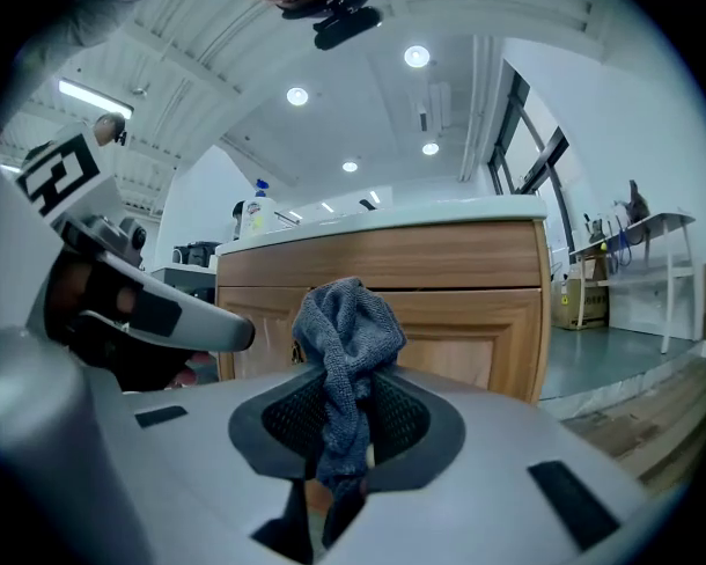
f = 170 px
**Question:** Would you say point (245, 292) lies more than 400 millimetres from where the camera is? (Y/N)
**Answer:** N.

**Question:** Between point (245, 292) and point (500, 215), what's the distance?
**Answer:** 401 millimetres.

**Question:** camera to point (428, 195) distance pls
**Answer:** 5699 millimetres.

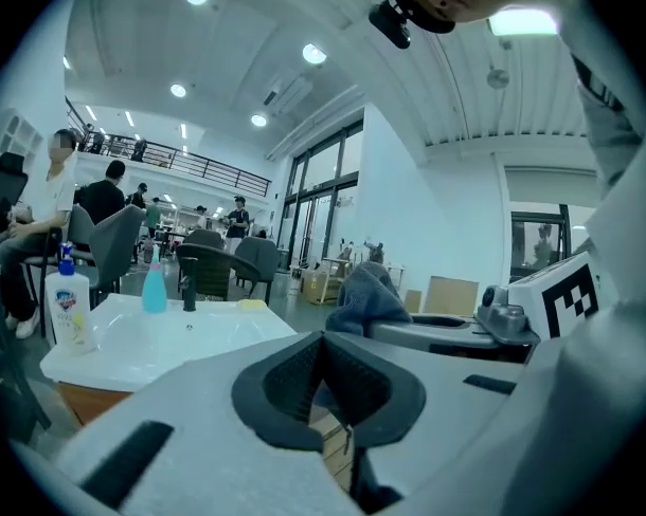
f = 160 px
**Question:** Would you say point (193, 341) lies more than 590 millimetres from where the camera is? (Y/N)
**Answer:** N.

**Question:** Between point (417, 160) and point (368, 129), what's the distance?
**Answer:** 1715 millimetres.

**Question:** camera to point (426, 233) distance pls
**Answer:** 2028 millimetres.

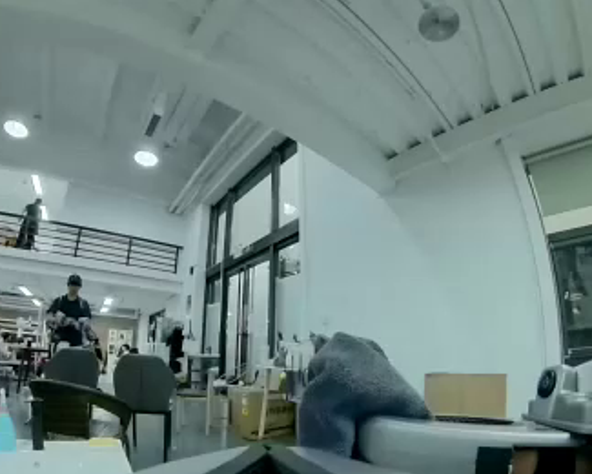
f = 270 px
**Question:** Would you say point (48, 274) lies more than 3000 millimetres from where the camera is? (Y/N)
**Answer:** Y.

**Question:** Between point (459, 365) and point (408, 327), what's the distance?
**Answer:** 528 millimetres.

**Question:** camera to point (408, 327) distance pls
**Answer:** 2181 millimetres.

